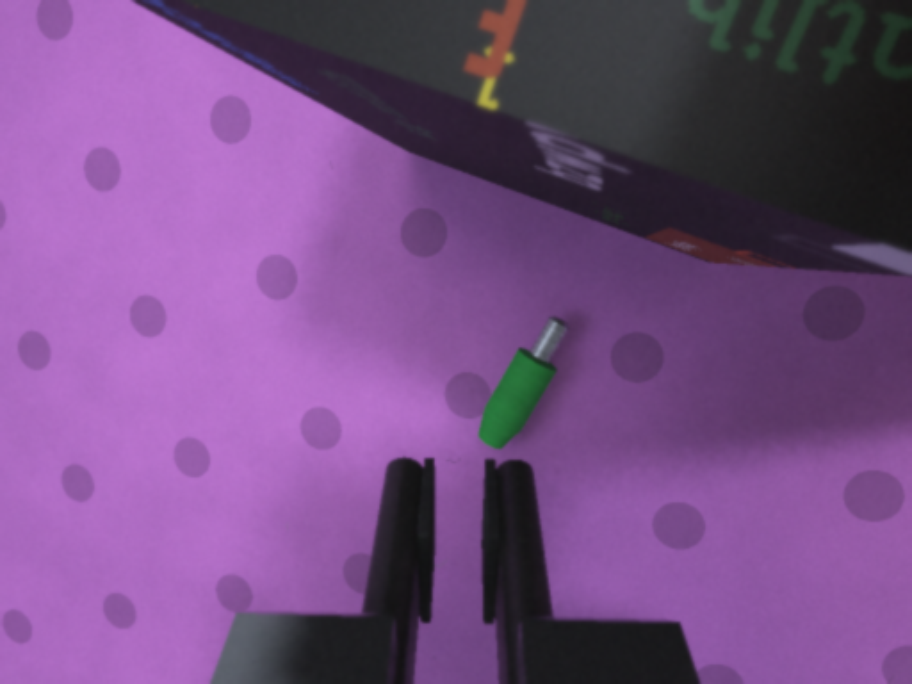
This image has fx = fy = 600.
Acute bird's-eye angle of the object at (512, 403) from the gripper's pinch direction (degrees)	62 deg
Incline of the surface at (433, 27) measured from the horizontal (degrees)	0 deg
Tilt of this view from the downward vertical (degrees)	15 deg
